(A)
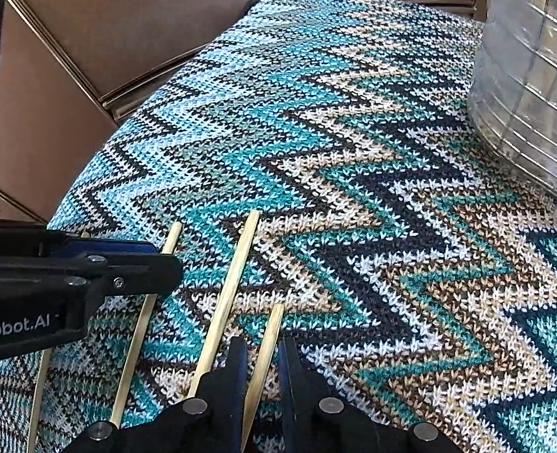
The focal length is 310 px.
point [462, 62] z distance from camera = 18 cm
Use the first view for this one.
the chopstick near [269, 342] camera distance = 12 cm
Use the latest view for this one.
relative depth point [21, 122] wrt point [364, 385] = 19 cm
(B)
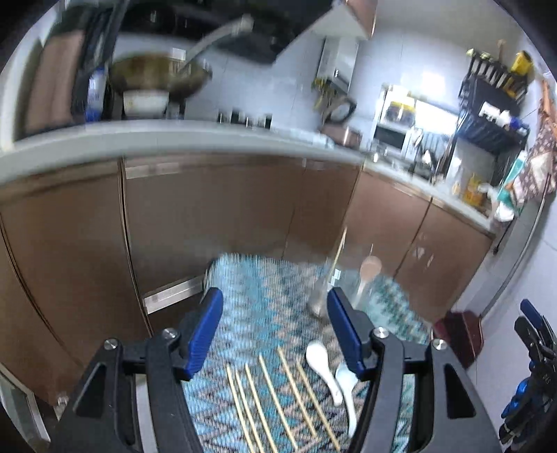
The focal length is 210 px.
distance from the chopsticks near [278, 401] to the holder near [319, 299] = 24 cm
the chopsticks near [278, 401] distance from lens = 27 cm
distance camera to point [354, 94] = 145 cm
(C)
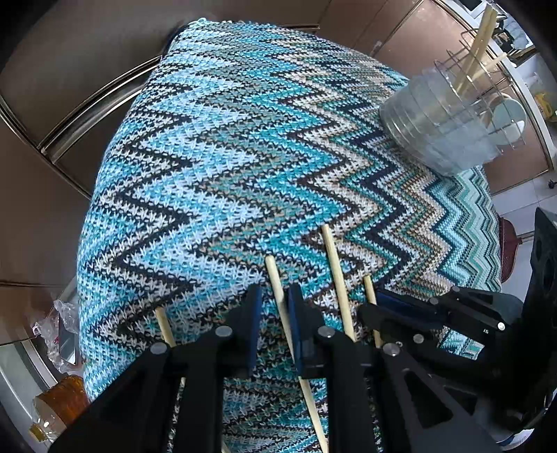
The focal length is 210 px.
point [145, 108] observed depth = 12 cm
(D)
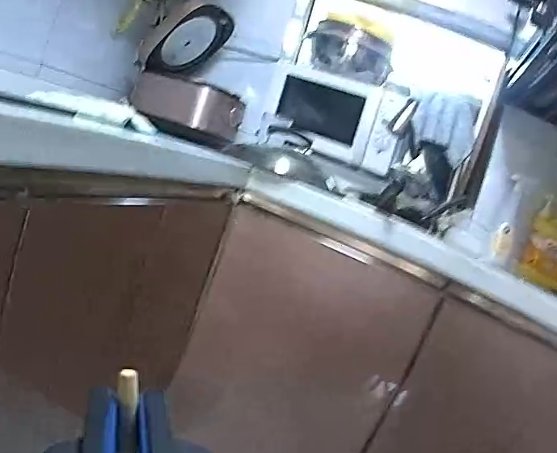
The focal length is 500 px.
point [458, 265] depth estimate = 90 cm
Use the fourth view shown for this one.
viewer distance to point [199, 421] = 103 cm
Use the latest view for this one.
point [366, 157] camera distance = 143 cm
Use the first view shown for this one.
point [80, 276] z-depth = 8 cm
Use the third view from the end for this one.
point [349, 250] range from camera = 131 cm
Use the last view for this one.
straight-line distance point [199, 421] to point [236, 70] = 107 cm
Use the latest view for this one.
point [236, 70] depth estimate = 155 cm
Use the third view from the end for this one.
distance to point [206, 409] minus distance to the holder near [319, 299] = -22 cm
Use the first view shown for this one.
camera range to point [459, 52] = 18 cm
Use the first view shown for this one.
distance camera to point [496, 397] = 9 cm
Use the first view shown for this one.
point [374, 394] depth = 10 cm
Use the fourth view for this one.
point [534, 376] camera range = 87 cm
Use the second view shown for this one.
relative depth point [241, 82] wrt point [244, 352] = 55 cm
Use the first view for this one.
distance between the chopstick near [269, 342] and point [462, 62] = 23 cm
